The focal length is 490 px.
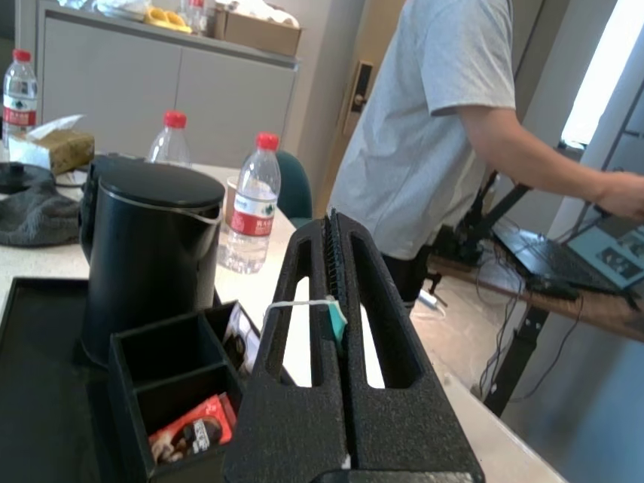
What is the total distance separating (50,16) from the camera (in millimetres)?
1785

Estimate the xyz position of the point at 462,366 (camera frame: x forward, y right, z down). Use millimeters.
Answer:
(2246, 637, 570)

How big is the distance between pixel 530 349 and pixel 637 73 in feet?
2.973

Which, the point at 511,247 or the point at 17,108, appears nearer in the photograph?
the point at 17,108

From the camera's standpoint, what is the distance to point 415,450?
0.069 metres

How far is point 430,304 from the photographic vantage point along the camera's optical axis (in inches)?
105.85

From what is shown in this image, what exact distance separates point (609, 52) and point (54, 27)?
10.233 ft

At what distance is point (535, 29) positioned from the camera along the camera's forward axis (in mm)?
2709

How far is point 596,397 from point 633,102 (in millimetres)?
885

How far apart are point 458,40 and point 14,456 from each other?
3.065 feet

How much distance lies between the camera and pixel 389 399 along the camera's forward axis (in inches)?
3.03

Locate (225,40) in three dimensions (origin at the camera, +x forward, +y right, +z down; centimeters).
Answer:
(209.1, -41.7, -86.6)

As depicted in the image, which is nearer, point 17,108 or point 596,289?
point 17,108

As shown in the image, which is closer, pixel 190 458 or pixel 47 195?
pixel 190 458

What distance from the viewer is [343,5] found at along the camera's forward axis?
2375 mm

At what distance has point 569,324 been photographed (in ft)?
5.044

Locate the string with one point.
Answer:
(294,304)

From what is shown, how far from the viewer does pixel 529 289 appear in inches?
43.35
